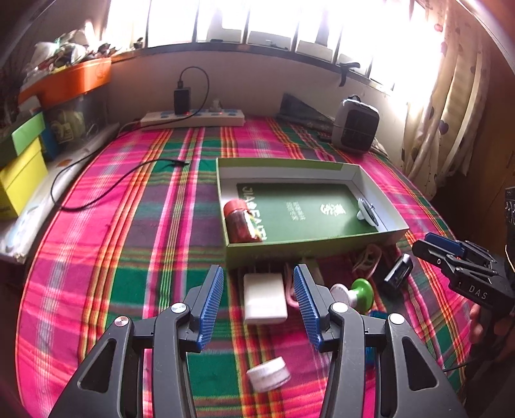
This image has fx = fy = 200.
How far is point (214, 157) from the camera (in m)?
0.319
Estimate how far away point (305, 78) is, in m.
0.462
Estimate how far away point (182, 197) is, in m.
0.240
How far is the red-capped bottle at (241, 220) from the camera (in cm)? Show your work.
Real span ≈ 2.5 cm
Opposite edges: (225, 224), (252, 219)
Span in pixels = √((252 - 225)² + (224 - 219)²) = 27 px
Distance = focal length · real span / span in pixels = 200 · 2.5 / 27 = 18.5 cm
